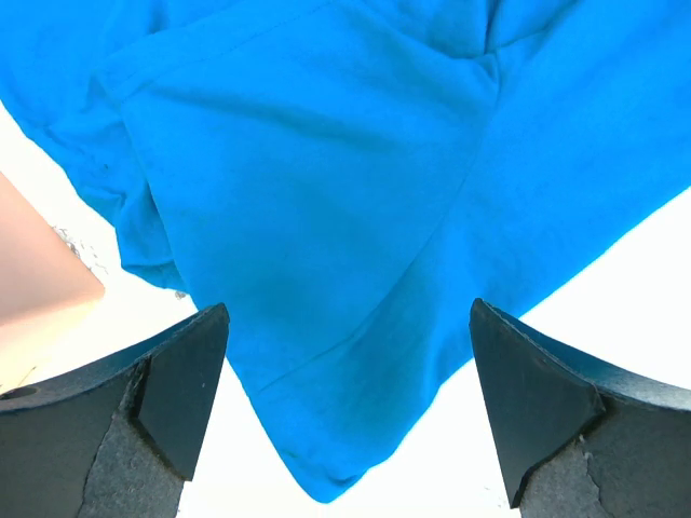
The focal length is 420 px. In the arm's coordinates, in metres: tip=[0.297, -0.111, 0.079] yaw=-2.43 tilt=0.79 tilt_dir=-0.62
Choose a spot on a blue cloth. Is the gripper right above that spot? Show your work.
Blue cloth: at (341, 169)
Where the gripper would land: (376, 285)
Error right in the picture ≈ -0.017 m
Error up in the picture ≈ 0.055 m
Picture right, in the arm's axes = (cos(yaw), sin(yaw)) = (cos(-2.43), sin(-2.43)) = (-0.757, -0.653)
Picture up, in the arm's axes = (-sin(yaw), cos(yaw)) = (0.653, -0.757)
Move = error right × picture right + error up × picture up = -0.017 × (-0.757, -0.653) + 0.055 × (0.653, -0.757) = (0.049, -0.031) m
New position = tip + move = (0.297, -0.111) + (0.049, -0.031) = (0.346, -0.142) m
Distance to move = √(0.049² + (-0.031)²) = 0.058 m
Lined up (within 0.02 m)? 0.058 ≥ 0.02, so no
